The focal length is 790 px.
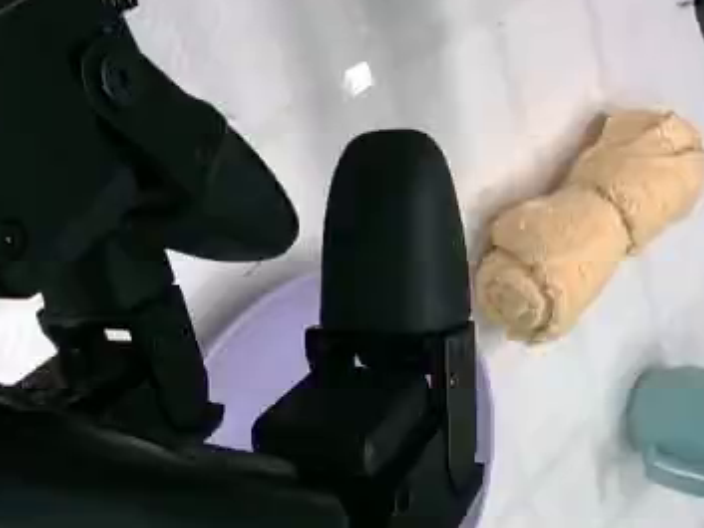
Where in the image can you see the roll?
(595, 228)

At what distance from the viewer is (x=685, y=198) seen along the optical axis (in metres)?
0.494

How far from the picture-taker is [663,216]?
483 mm

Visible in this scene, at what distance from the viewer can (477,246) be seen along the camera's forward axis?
1.554 ft

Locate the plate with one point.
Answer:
[248,385]

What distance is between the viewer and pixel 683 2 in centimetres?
60.3

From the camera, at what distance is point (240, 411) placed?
36.0cm
